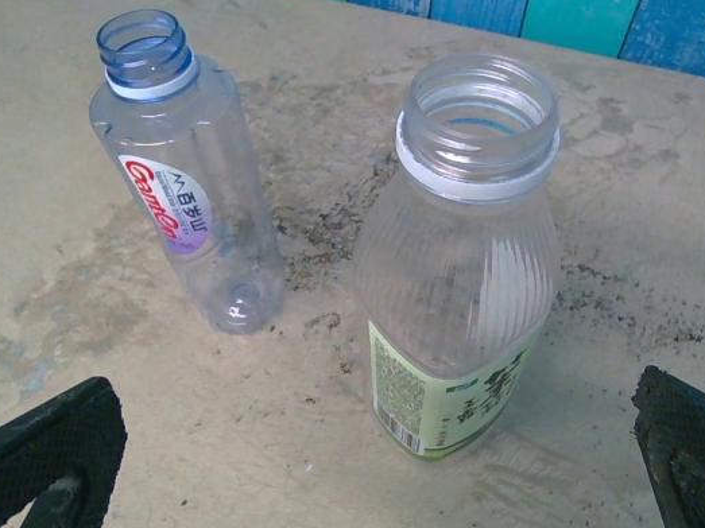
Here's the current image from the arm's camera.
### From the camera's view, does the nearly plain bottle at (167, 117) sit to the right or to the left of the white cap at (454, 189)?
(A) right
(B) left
B

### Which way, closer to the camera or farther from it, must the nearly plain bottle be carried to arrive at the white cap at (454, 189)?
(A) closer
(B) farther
A

